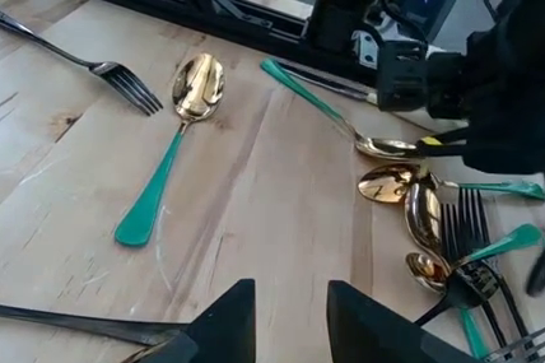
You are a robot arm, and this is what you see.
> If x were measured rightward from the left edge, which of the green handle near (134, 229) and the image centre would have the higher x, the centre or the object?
the centre
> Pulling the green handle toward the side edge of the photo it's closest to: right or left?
left
